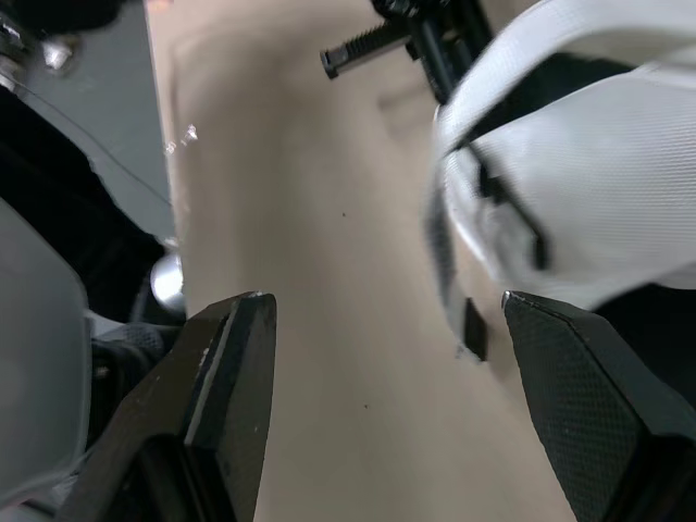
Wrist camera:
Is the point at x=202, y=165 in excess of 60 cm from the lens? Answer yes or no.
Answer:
No.
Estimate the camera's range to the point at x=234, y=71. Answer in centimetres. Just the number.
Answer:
30.3
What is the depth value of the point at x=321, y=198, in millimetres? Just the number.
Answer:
234
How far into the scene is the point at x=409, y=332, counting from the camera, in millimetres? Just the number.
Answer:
188
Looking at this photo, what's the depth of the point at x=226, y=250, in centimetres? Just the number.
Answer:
23.8
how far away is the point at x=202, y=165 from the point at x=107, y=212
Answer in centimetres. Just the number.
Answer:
68.8
